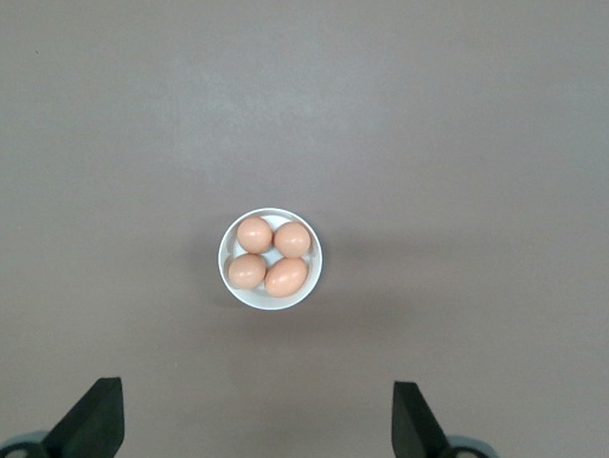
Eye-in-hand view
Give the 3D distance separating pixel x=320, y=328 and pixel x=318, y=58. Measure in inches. It comes to 13.1 inches.
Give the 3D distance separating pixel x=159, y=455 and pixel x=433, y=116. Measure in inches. It comes to 22.1 inches.
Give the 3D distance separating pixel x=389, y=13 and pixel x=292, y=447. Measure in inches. It comes to 22.1 inches.
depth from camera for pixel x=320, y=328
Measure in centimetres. Close to 58.8 centimetres.
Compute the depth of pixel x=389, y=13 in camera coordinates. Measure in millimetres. 539 millimetres.
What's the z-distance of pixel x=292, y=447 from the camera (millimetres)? About 609 millimetres from the camera.
